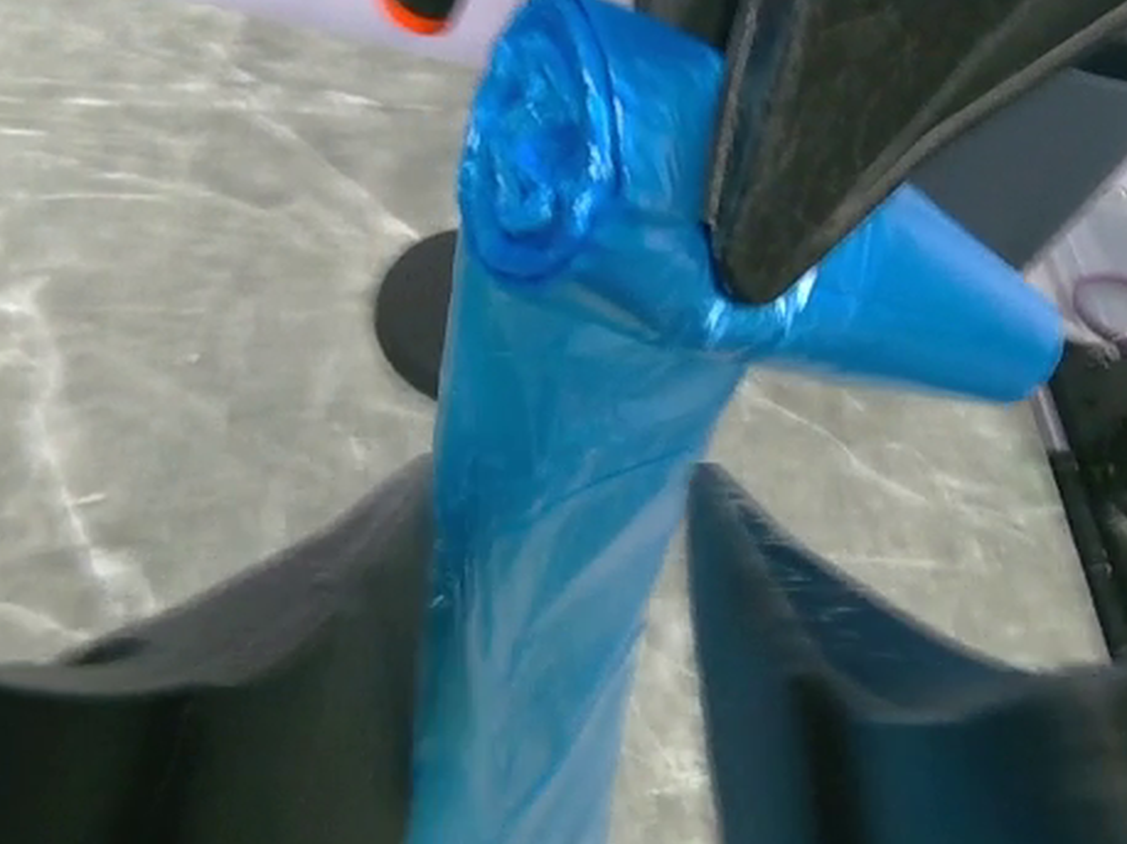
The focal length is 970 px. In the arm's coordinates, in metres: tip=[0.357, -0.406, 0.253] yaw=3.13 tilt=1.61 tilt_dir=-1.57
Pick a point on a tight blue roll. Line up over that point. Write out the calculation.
Tight blue roll: at (601, 350)
Where the gripper would land: (568, 482)
Gap right in the picture ≈ -0.004 m
Gap up in the picture ≈ -0.012 m (as if seen from straight overhead; perspective puts the point's pixel above the landing spot)
Picture right, in the arm's axes = (cos(yaw), sin(yaw)) = (cos(3.13), sin(3.13)) = (-1.000, 0.012)
Picture up, in the arm's axes = (-sin(yaw), cos(yaw)) = (-0.012, -1.000)
Move = gap right * picture right + gap up * picture up = -0.004 * (-1.000, 0.012) + (-0.012) * (-0.012, -1.000) = (0.004, 0.012) m
New position = tip + move = (0.357, -0.406) + (0.004, 0.012) = (0.361, -0.394) m
Length of the move = sqrt(0.004^2 + 0.012^2) = 0.013 m
Lined up to begin with (within 0.02 m)? 0.013 < 0.02, so yes
